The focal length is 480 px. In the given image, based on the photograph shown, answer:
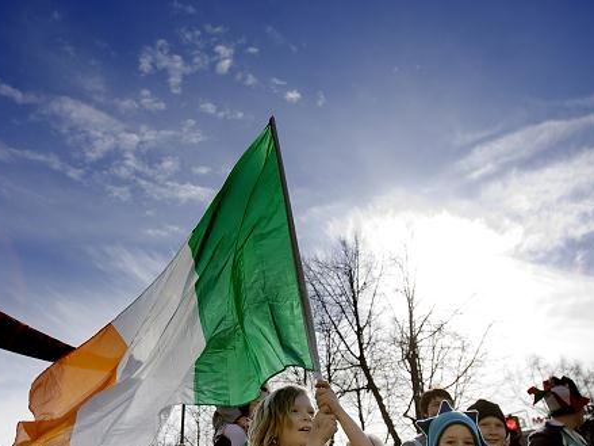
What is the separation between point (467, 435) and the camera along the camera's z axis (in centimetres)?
349

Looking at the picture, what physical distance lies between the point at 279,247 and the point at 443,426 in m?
1.98

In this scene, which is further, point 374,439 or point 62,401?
point 62,401

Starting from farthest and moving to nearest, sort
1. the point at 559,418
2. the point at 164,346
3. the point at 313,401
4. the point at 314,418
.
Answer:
the point at 559,418, the point at 164,346, the point at 313,401, the point at 314,418

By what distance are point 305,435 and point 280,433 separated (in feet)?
0.54

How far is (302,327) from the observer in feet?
13.8

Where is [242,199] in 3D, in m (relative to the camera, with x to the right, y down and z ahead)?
(-0.54, -0.23, 4.74)

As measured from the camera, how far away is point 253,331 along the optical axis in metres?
4.26

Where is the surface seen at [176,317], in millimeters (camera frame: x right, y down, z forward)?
(-1105, 868, 4336)

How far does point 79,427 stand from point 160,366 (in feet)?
2.61

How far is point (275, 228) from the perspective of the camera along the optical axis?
183 inches

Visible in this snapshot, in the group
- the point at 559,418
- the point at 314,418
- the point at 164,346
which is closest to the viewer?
the point at 314,418

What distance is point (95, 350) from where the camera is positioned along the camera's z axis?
170 inches

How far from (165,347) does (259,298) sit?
935mm

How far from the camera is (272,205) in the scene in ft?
15.5

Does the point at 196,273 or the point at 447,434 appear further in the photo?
the point at 196,273

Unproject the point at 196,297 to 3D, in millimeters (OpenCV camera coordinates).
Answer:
(-936, 694, 4426)

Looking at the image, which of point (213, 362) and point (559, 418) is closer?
point (213, 362)

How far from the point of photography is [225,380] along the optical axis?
411 centimetres

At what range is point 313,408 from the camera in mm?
3370

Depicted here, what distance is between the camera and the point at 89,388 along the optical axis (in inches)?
160

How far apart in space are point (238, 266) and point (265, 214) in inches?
22.4

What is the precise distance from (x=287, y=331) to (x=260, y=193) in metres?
1.37
